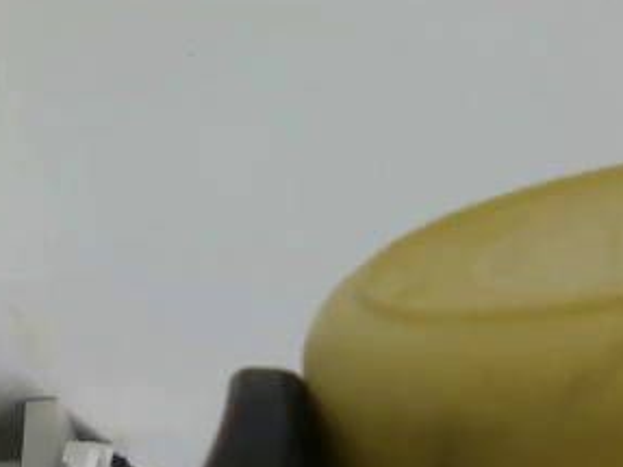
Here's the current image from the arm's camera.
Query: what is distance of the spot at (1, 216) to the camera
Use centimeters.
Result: It's about 101.1 cm away.
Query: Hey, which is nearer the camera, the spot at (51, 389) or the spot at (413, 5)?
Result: The spot at (413, 5) is the nearer one.
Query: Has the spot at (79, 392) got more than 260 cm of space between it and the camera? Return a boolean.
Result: False
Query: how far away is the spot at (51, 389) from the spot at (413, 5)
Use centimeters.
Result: ~62.0 cm
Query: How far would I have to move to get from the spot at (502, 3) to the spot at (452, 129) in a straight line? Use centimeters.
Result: Approximately 12.8 cm.
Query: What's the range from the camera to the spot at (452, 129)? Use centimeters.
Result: The depth is 90.7 cm.
